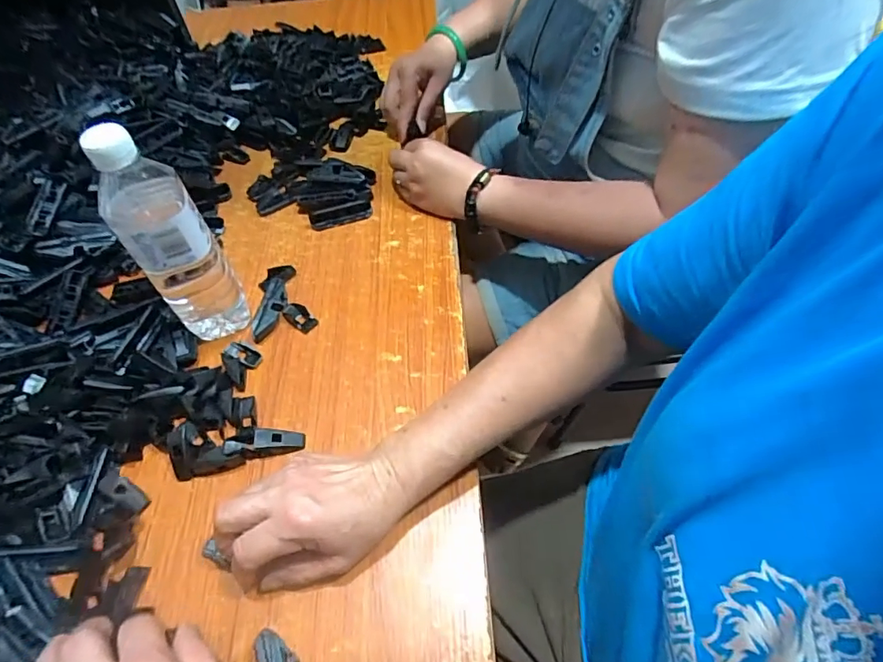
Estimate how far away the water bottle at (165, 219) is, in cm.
44.1
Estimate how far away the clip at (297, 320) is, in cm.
51.7
